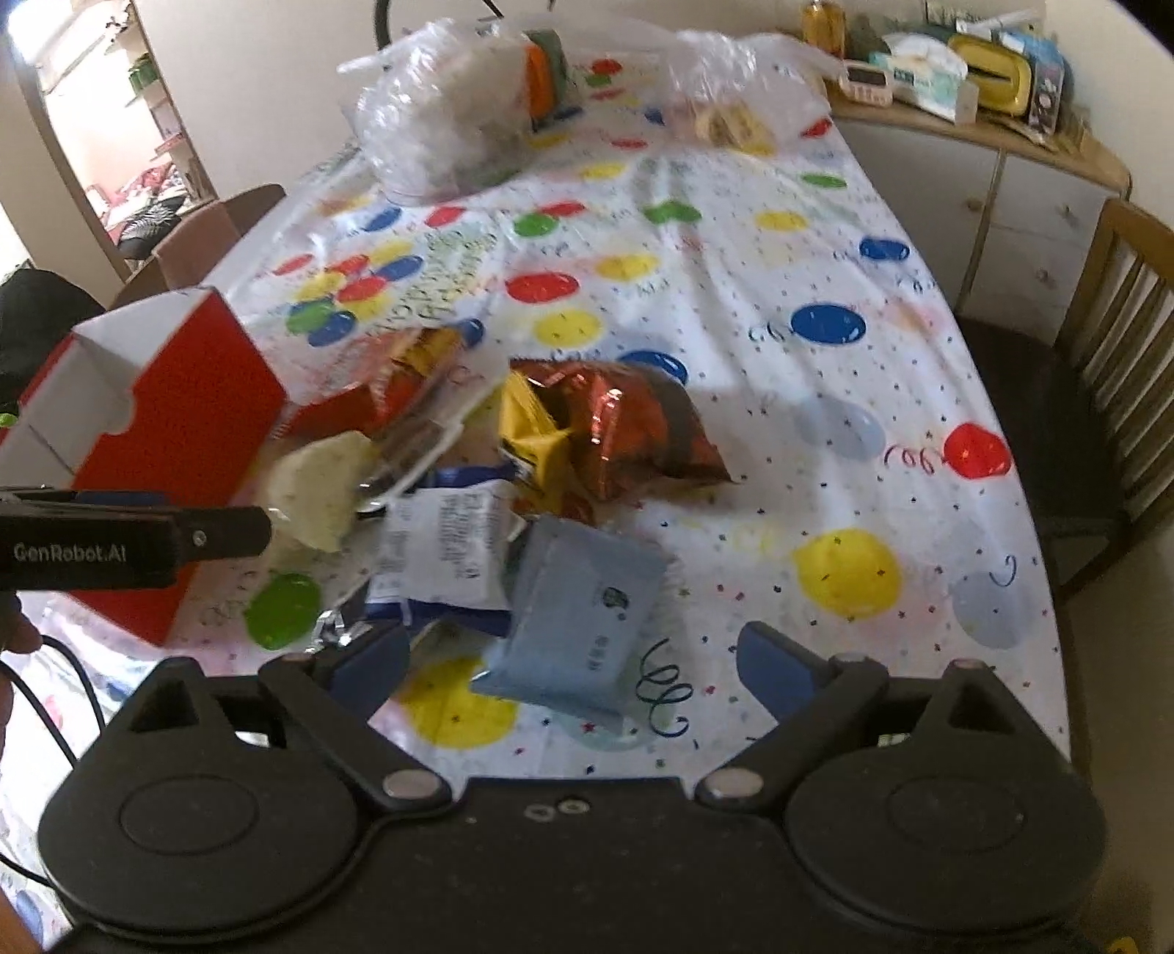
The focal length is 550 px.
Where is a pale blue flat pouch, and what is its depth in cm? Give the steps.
Position in the image: (579, 624)
Opposite edges: (513, 603), (636, 639)
Size in pixels = √((636 - 513)² + (639 - 603)²) = 128 px
Actual size ≈ 5.1 cm
Depth = focal length × actual size / size in pixels = 550 × 5.1 / 128 = 21.9 cm
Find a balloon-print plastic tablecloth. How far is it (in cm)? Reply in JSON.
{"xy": [844, 243], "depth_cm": 36.9}
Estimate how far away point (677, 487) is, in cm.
26.5
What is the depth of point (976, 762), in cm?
5.0
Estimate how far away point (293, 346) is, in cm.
40.2
